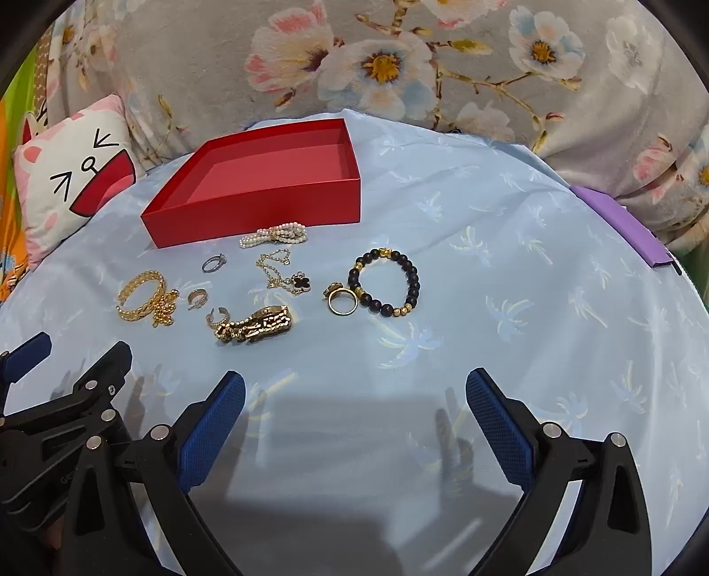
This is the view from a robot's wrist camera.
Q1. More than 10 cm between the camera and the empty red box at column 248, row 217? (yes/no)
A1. yes

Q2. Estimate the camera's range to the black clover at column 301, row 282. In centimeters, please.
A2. 20.6 cm

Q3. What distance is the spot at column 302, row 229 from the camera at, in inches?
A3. 9.6 in

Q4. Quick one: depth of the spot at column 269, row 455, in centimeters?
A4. 11.6 cm

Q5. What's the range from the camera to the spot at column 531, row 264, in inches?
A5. 8.9 in

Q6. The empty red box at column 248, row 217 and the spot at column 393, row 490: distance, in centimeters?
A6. 25.4 cm

